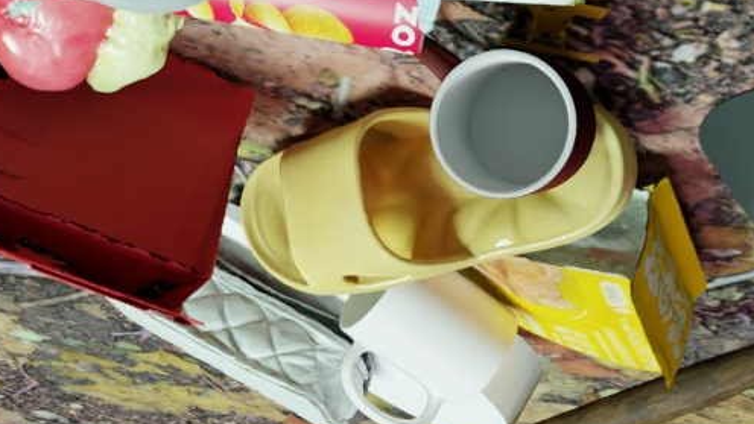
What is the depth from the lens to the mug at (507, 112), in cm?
71.8
